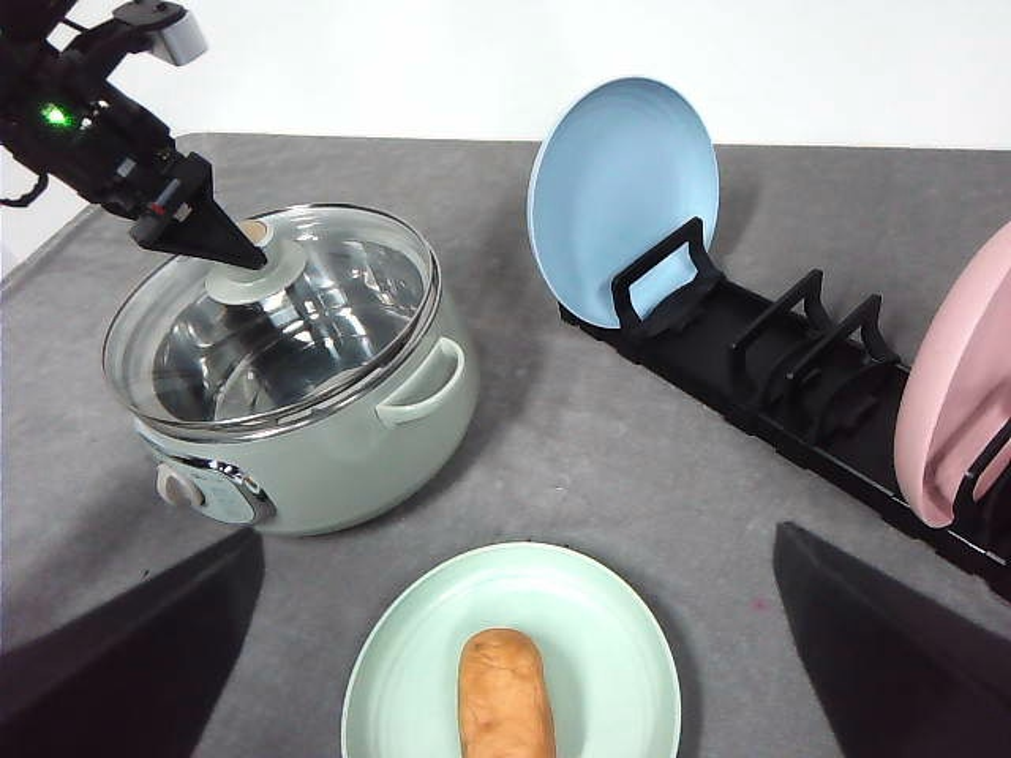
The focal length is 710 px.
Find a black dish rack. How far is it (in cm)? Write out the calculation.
Location: (812, 382)
Opposite edges: (783, 454), (881, 299)
Size in pixels = √((881 - 783)² + (454 - 299)²) = 183 px
True size ≈ 13.0 cm
Depth = focal length · true size / size in pixels = 710 · 13.0 / 183 = 50.4 cm
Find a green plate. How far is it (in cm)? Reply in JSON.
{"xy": [608, 664], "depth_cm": 44.0}
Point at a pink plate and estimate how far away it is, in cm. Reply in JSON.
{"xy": [942, 406], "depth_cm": 36.0}
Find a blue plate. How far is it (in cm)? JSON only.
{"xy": [626, 165], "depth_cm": 60.0}
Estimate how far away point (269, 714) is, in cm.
46.5
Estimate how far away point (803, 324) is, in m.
0.575
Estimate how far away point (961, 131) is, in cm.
71.9
